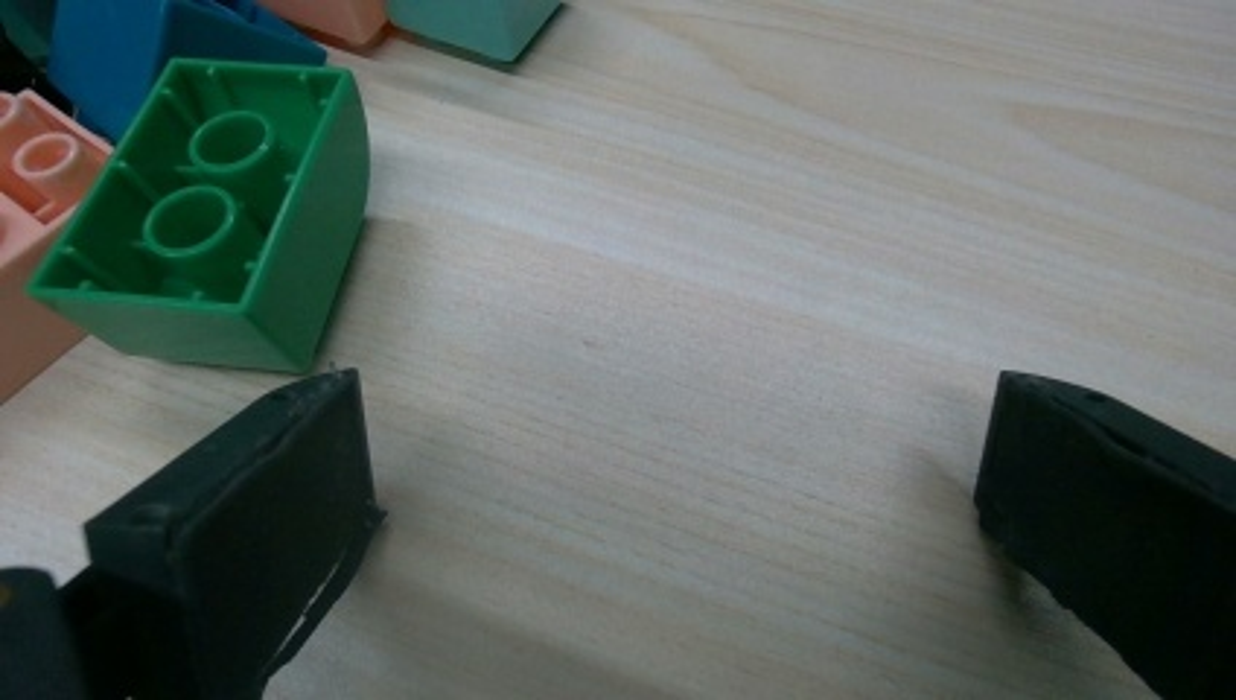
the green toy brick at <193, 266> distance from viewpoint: 0.093 m
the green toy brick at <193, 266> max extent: 0.052 m
